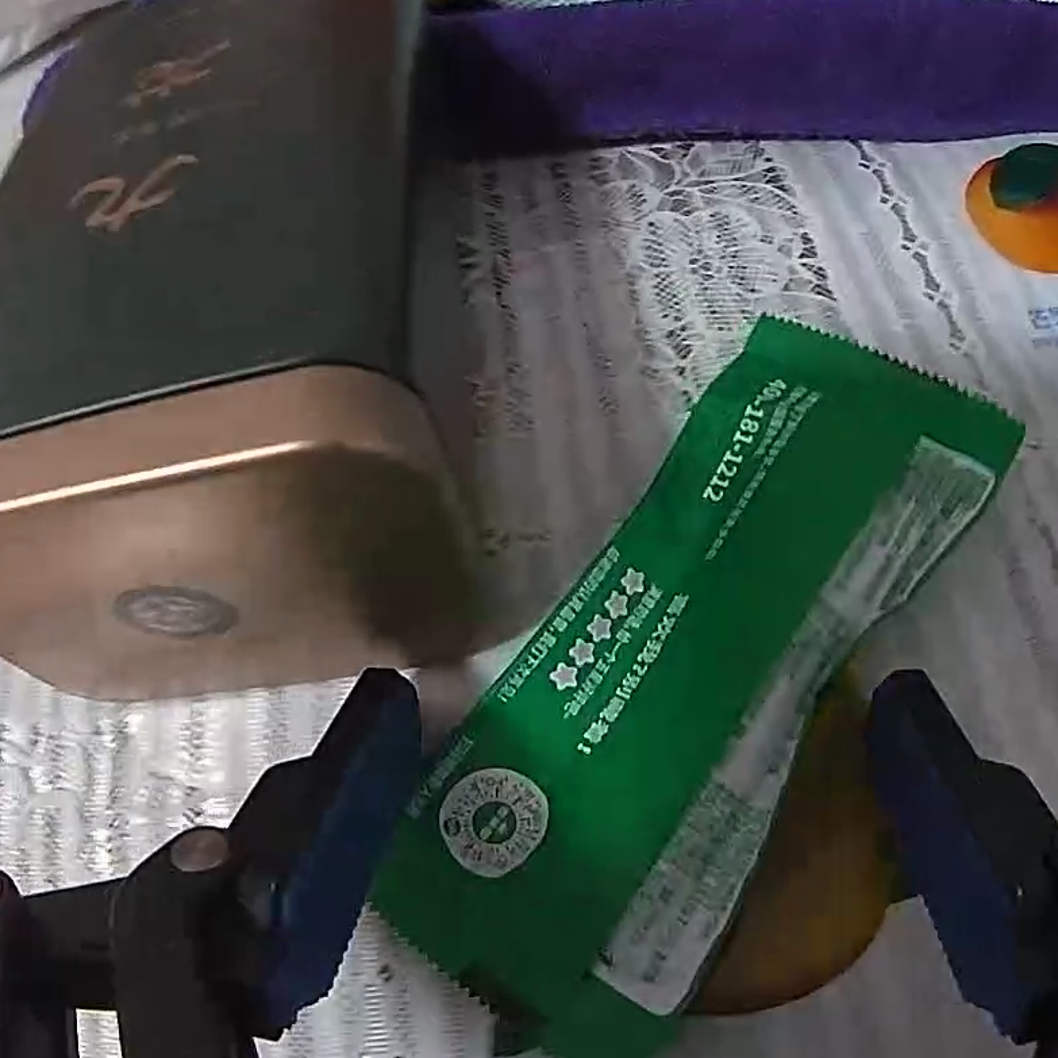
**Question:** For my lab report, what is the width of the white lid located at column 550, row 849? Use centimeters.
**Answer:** Not visible

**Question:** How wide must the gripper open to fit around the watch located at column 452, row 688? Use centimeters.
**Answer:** No watch in this image

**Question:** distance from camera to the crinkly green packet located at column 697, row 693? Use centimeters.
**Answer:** 11.2

